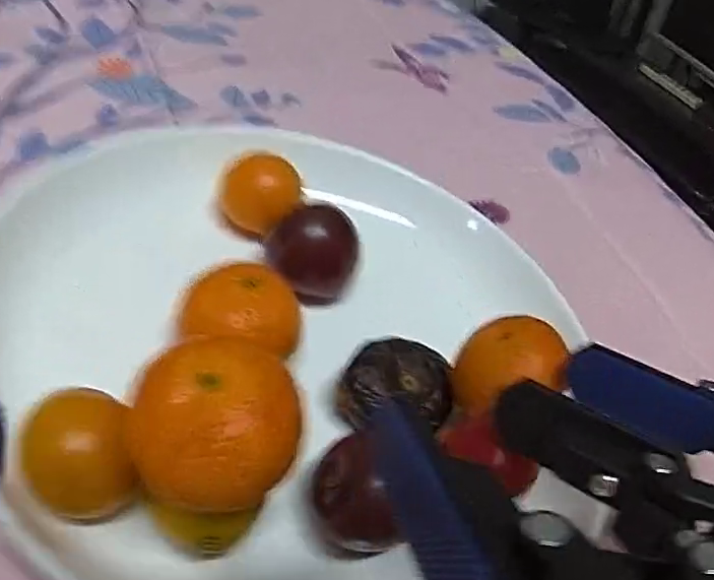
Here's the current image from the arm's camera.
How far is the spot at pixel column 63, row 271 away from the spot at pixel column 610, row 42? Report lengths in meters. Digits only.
1.249
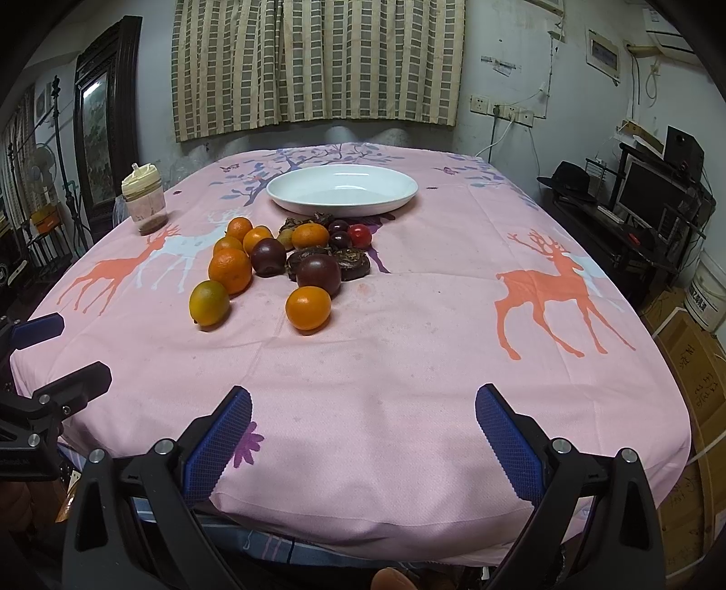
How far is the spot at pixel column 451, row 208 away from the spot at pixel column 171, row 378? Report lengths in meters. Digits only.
0.450
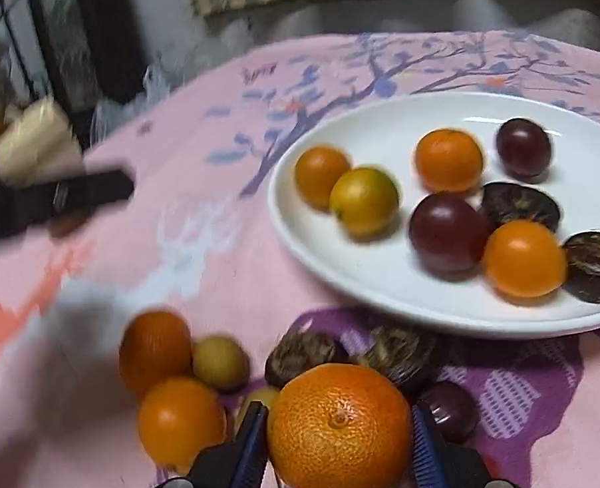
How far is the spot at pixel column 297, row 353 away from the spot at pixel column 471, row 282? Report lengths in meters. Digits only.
0.093
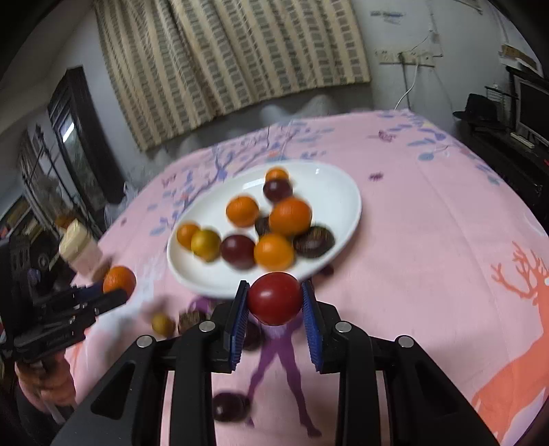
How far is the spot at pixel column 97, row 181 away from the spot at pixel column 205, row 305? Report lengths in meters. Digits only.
1.676
